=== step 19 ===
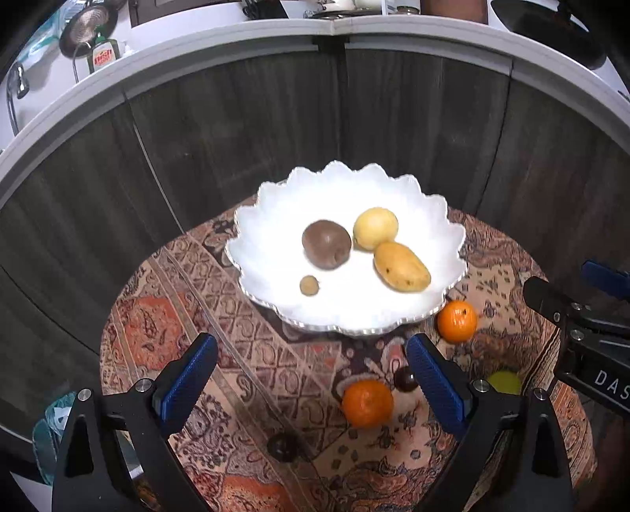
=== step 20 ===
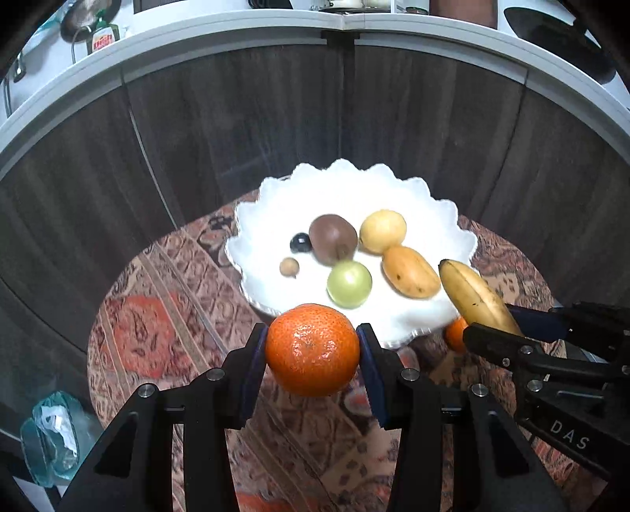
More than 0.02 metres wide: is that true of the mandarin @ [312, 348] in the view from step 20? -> yes
